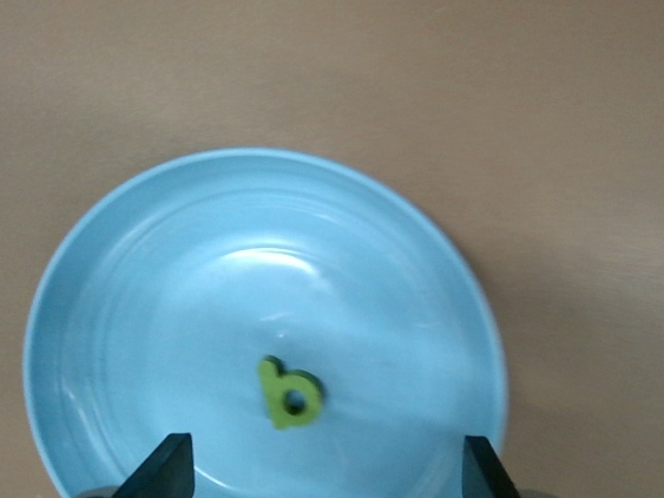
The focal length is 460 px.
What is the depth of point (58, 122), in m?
0.201
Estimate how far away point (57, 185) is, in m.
0.205
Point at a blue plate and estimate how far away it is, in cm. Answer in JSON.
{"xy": [365, 272], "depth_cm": 19.0}
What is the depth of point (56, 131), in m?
0.201
